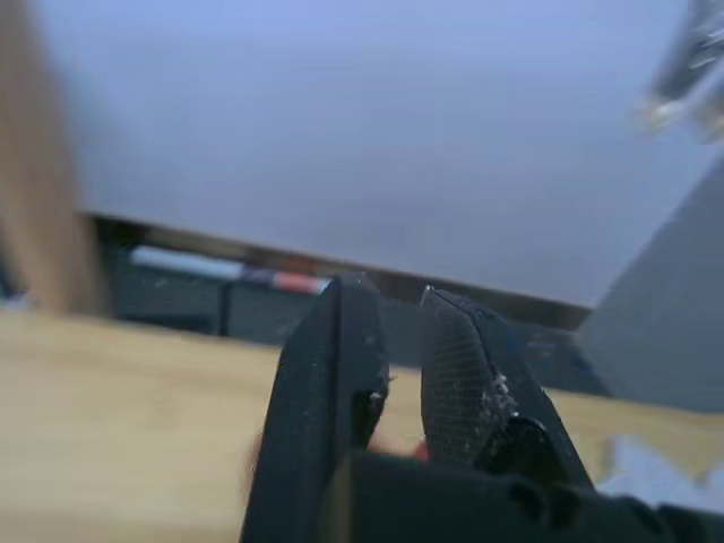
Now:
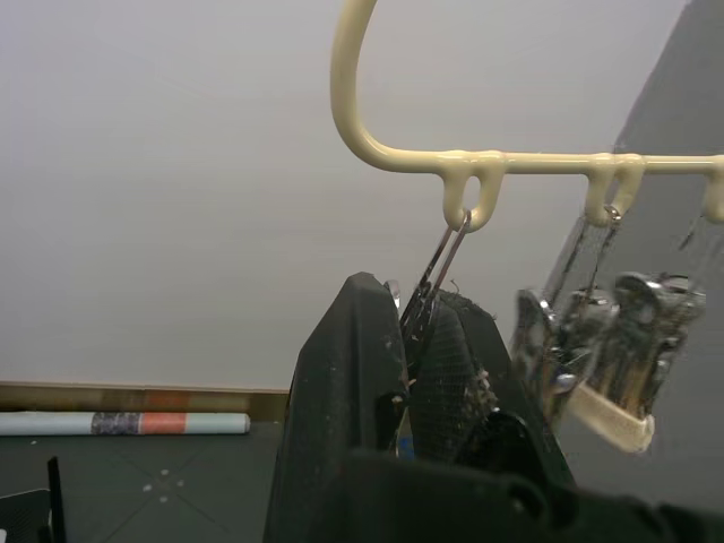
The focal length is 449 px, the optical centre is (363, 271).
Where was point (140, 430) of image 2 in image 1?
[275, 285]
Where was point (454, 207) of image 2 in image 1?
moved
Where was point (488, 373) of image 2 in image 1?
on the gripper
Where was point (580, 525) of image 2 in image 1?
on the gripper
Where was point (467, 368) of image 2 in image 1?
on the gripper
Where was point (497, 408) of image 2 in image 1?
on the gripper
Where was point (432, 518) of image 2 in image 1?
on the gripper
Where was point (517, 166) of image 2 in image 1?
moved
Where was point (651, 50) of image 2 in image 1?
out of view
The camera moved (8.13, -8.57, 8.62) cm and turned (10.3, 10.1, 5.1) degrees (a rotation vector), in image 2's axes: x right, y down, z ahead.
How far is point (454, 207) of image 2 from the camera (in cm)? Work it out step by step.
Match in image 1: it moved, so can't triangulate
Depth by eye ≈ 10.3 cm
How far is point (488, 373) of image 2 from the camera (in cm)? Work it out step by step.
Match in image 1: it moves with the camera, so can't triangulate
Depth by eye ≈ 6.8 cm
